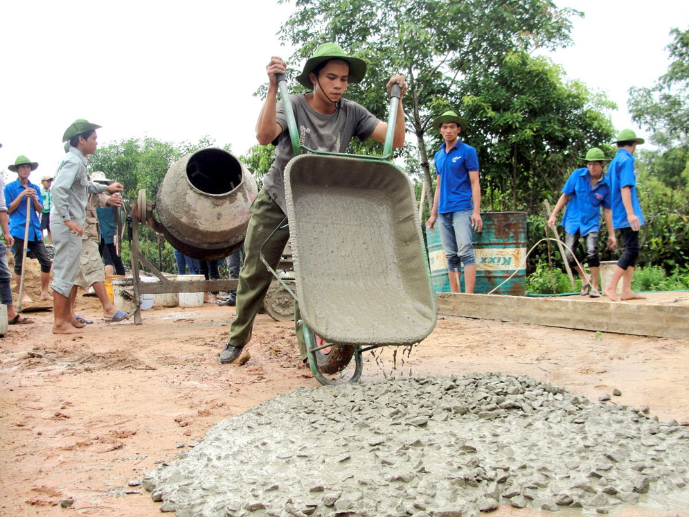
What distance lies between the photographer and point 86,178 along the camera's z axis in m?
5.54

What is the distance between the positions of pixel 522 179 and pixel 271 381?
10.9 m

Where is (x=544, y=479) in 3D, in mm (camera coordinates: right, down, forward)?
(591, 653, 1820)

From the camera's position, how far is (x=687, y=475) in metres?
1.88

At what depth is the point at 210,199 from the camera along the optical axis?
577cm

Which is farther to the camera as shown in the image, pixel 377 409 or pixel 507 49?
pixel 507 49

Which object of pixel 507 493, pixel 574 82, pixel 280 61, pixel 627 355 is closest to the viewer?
pixel 507 493

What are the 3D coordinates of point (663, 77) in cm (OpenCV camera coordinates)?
(1257, -713, 2428)

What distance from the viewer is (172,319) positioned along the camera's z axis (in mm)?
6863

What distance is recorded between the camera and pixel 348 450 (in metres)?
2.02

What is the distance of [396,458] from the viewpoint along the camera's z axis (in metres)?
1.93

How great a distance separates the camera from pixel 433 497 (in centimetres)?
172

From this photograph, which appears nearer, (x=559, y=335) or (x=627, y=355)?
(x=627, y=355)

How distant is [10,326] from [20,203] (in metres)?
2.08

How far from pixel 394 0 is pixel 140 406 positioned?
478 inches

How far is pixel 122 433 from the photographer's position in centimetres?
245

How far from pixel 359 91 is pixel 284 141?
10083mm

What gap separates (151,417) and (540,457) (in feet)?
5.37

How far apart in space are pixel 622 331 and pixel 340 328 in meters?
2.63

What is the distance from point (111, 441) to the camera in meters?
2.36

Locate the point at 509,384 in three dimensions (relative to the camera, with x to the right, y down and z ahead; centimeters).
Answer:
(70, 53, 261)

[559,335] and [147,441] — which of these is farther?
[559,335]

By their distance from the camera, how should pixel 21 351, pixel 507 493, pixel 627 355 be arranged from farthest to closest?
pixel 21 351 > pixel 627 355 > pixel 507 493
